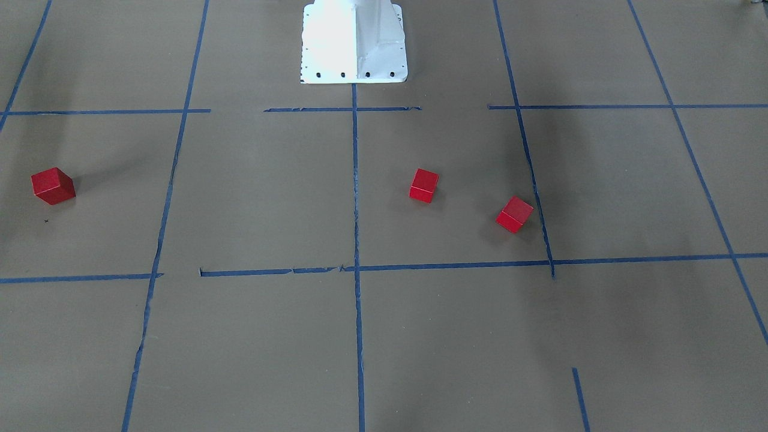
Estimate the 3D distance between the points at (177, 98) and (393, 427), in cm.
86.4
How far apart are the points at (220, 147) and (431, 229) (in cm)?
50.8
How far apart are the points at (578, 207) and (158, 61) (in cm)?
106.3
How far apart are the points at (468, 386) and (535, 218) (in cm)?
38.2
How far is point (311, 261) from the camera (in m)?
0.84
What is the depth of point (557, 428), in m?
0.73
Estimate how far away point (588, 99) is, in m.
1.05
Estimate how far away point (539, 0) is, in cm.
118.5
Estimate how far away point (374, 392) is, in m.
0.75
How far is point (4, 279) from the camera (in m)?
0.79
